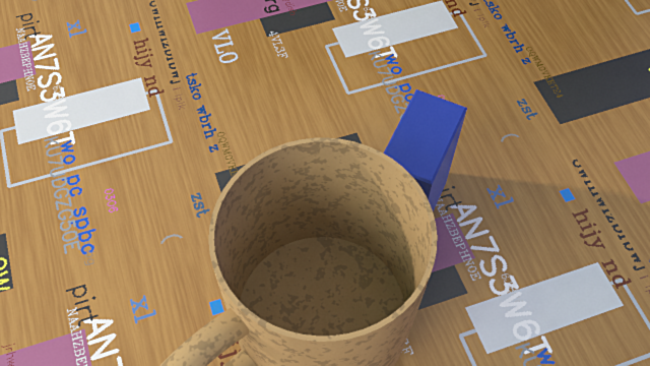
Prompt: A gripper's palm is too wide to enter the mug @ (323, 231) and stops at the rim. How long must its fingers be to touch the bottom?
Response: 6.7cm.

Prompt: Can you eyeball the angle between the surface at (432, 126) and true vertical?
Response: 90 degrees.

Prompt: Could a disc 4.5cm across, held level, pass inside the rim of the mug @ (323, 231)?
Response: Yes.

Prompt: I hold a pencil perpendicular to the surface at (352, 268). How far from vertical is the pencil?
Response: 0 degrees.

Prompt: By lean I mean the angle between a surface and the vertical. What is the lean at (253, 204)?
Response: 1 degree.

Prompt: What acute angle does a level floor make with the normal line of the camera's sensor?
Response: 59 degrees.

